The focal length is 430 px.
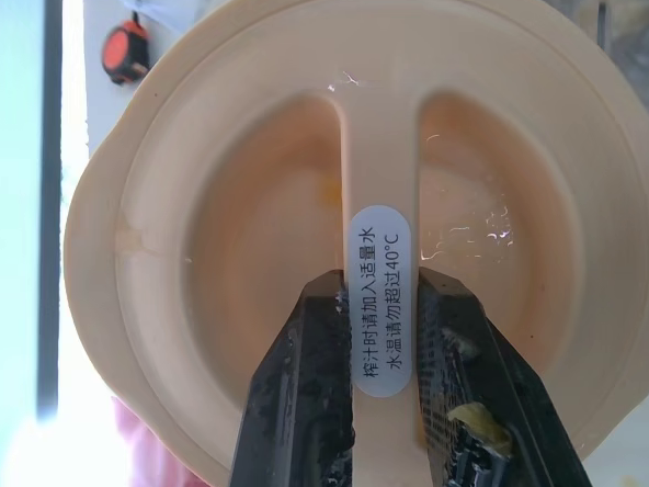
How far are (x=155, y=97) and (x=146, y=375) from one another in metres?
0.063

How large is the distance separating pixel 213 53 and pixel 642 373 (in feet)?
0.398

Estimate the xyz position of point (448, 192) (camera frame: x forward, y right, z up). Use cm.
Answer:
(11.4, 3.3, 1.3)

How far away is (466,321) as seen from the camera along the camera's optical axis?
0.239 ft

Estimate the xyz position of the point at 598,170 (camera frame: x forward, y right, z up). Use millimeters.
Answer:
(95, 61, 16)

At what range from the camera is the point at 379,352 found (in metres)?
0.090

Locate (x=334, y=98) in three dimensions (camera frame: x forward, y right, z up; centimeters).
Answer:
(9.2, 0.2, 3.1)

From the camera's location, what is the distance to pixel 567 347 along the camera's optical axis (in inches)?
3.86

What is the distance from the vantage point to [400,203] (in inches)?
3.51

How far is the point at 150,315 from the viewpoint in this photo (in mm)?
100

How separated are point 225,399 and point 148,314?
27 mm

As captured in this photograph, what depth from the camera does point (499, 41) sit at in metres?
0.094

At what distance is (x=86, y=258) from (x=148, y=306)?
1.7 centimetres

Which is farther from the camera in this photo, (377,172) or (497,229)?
(497,229)

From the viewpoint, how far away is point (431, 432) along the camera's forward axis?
81 mm

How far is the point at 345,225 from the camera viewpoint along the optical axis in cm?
8.8

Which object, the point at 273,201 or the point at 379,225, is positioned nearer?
the point at 379,225

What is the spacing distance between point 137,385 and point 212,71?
0.074m

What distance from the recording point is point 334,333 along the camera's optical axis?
72mm

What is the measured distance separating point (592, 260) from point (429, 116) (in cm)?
5.0

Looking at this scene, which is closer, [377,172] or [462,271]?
[377,172]
